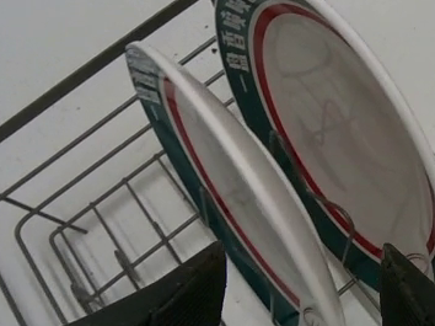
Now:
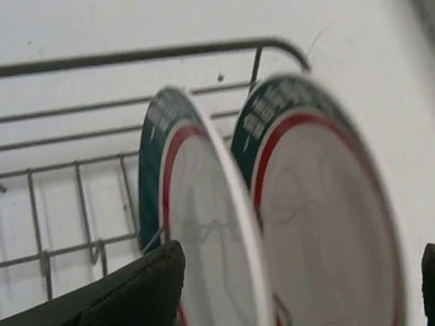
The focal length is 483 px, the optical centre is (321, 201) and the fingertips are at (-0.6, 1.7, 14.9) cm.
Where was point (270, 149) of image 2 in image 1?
[263, 73]
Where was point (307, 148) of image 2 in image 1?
[290, 46]
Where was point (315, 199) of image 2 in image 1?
[330, 99]
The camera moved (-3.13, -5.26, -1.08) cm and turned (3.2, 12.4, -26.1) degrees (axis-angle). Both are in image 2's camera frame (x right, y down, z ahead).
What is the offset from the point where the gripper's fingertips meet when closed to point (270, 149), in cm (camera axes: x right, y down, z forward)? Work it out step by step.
Match in image 1: (263, 73)
Lens distortion: small
Corrected for the turn = (263, 73) rotated by (-3.2, -12.4, 26.1) degrees = (217, 60)
Shift in y = 60 - 149 = -89 px
Pixels from centre = 60 - 201 = -141 px
Depth = (focal length × move down - pixels from centre × move ahead) / shift = (483 × (-5.26) - (-141) × (-1.08)) / (-89) = (-2540.58 - 152.28) / (-89) = -2692.86 / (-89) = 30.3 cm
Right of the camera = (x - centre x) × depth / focal length = (270 - 321) × 30.3 / 483 = -3.2 cm
Down from the camera = (y - centre y) × depth / focal length = (149 - 201) × 30.3 / 483 = -3.3 cm
From the fingertips = (right, down, depth) - fingertips = (-3.2, -3.3, 30.3) - (-0.6, 1.7, 14.9) = (-2.6, -5.0, 15.4) cm
Between the fingers? no
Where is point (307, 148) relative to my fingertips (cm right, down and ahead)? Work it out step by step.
Match in image 1: (290, 46)
Lens distortion: small
Corrected for the turn = (290, 46) rotated by (-3.2, -12.4, 26.1) degrees = (254, 50)
Shift in y = 50 - 148 = -98 px
Pixels from centre = 50 - 201 = -151 px
Depth = (focal length × move down - pixels from centre × move ahead) / shift = (483 × (-5.26) - (-151) × (-1.08)) / (-98) = (-2540.58 - 163.08) / (-98) = -2703.66 / (-98) = 27.6 cm
Right of the camera = (x - centre x) × depth / focal length = (307 - 321) × 27.6 / 483 = -0.8 cm
Down from the camera = (y - centre y) × depth / focal length = (148 - 201) × 27.6 / 483 = -3.0 cm
From the fingertips = (right, down, depth) - fingertips = (-0.8, -3.0, 27.6) - (-0.6, 1.7, 14.9) = (-0.2, -4.7, 12.7) cm
Between the fingers? no
